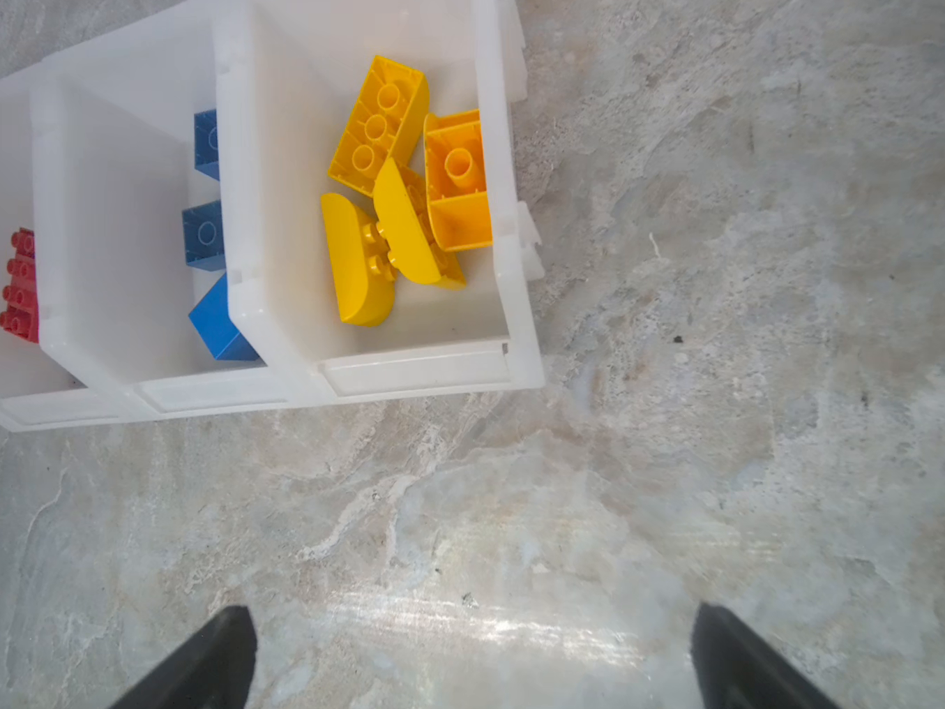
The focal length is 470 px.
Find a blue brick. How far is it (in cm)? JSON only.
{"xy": [199, 130], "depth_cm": 28.2}
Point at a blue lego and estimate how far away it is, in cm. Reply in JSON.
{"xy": [204, 241], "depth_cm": 28.2}
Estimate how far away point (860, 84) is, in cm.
20.6
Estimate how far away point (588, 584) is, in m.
0.236
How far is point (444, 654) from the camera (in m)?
0.257
